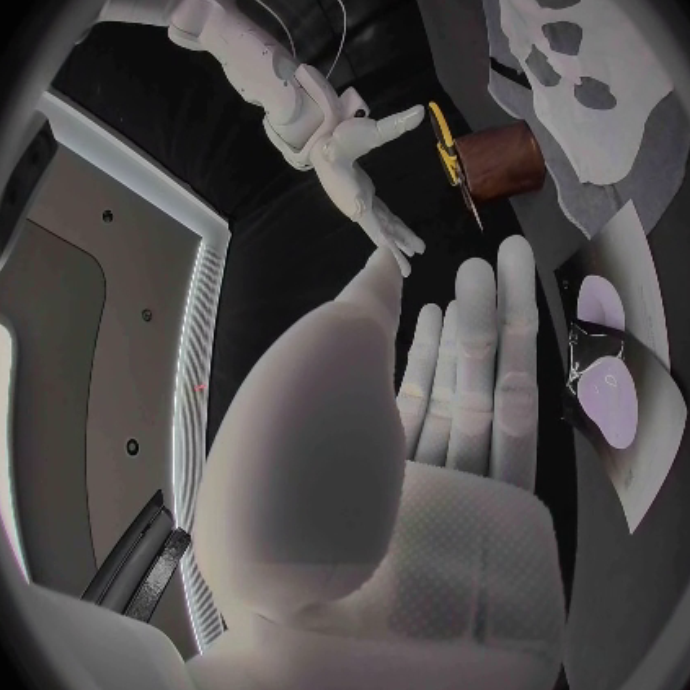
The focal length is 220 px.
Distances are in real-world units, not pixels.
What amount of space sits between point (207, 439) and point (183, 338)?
21.85 inches

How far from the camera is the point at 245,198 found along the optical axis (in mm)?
1395

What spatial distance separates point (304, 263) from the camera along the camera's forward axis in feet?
3.354

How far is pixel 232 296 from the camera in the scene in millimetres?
1324

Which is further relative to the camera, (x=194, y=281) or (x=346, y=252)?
(x=194, y=281)

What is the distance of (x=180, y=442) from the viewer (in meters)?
1.149

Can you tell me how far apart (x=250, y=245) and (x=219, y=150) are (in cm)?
55.8

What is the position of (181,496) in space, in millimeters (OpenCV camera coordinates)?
(-1074, 765, 1083)

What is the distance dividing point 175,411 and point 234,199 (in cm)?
123.0

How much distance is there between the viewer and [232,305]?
130.7 centimetres

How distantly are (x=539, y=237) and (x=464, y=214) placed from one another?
513 millimetres

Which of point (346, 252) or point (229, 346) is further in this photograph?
point (229, 346)

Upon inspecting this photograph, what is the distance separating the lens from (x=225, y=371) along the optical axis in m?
1.246

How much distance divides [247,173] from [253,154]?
13.5 cm

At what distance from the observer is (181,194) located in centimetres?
119.0

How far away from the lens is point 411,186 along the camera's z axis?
81.1 cm

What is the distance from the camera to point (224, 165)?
3.857 feet

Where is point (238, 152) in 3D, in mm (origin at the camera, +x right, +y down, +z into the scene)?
(-683, -969, 1121)

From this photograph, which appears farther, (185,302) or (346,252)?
(185,302)

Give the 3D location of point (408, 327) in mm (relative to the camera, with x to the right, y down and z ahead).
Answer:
(216, -50, 735)

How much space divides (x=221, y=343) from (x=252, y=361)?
39.4 centimetres
